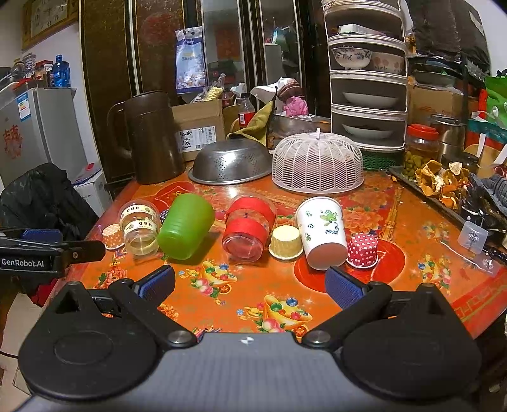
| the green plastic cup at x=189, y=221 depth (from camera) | 30.6 cm |
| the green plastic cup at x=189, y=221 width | 6.0 cm |
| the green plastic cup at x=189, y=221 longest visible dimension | 9.6 cm |
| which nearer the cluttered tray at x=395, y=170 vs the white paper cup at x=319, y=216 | The white paper cup |
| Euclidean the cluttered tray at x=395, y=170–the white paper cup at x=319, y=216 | 36.7 cm |
